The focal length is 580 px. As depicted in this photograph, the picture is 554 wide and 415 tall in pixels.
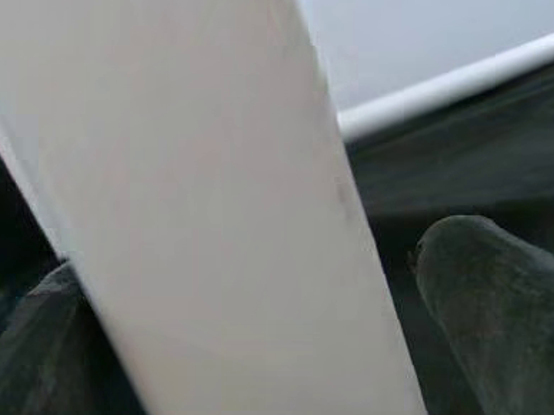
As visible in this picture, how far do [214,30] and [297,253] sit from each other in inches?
1.20

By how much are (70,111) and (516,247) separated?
0.06 m

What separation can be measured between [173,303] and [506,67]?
57.9cm

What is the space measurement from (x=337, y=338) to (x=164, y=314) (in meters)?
0.03

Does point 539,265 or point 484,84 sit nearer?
point 539,265

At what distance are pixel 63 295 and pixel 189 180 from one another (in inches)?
0.85

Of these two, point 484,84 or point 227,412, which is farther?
point 484,84

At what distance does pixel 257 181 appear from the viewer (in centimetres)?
7.4

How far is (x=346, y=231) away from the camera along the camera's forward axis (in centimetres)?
8.1

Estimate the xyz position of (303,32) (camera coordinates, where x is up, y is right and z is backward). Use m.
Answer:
(0.021, 0.003, -0.072)

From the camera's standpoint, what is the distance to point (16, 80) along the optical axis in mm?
65

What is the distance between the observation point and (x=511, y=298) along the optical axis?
78 mm

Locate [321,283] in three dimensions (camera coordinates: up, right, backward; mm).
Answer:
(-10, 6, -81)

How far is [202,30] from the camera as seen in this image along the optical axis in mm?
68

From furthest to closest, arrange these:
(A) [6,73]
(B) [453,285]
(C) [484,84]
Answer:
(C) [484,84] > (B) [453,285] > (A) [6,73]

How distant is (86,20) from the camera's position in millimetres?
65

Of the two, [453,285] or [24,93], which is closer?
[24,93]

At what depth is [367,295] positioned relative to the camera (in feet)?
0.28

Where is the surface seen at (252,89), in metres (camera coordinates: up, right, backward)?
(0.014, -0.003, -0.071)

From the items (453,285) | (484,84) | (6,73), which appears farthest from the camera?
(484,84)

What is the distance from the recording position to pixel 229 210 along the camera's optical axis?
0.242 ft

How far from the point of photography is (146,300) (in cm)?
7.4
